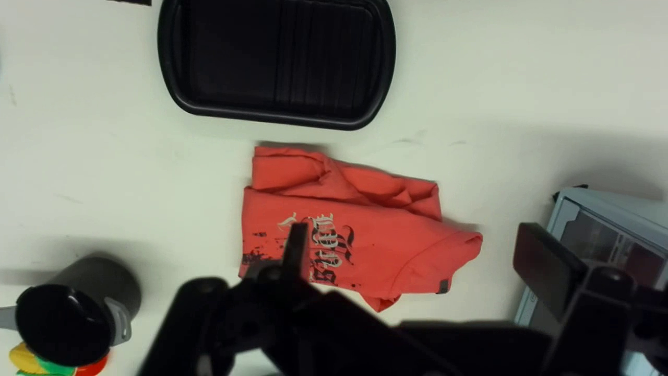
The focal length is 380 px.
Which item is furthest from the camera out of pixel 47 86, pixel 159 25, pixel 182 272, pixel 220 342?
pixel 182 272

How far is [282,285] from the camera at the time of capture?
11.0cm

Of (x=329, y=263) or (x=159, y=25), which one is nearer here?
(x=159, y=25)

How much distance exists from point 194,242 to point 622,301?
492 mm

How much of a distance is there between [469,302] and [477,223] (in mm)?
123

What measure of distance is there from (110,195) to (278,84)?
10.16 inches

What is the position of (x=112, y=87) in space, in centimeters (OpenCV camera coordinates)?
(-26.3, -11.9, 45.1)

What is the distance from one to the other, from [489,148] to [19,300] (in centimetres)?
57.6

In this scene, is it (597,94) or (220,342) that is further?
(597,94)

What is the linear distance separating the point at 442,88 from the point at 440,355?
0.428m

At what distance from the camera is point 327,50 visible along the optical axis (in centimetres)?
44.1

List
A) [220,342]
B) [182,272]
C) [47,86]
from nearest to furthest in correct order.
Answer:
[220,342] → [47,86] → [182,272]

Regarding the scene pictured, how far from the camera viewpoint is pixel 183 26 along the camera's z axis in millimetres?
424

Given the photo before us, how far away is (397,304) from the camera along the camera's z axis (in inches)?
21.58

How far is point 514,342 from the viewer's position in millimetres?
90

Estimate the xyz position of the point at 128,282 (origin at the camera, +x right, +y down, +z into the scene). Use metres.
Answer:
(-0.270, 0.122, 0.499)

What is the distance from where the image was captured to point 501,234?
52.0 cm

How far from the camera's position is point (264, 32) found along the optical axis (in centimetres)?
43.3

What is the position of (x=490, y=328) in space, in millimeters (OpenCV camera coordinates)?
(38, 35, 95)

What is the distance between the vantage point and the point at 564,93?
46.7 cm

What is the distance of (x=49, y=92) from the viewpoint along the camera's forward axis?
45.1cm

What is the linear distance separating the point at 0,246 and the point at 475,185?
630mm

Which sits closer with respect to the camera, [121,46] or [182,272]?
[121,46]
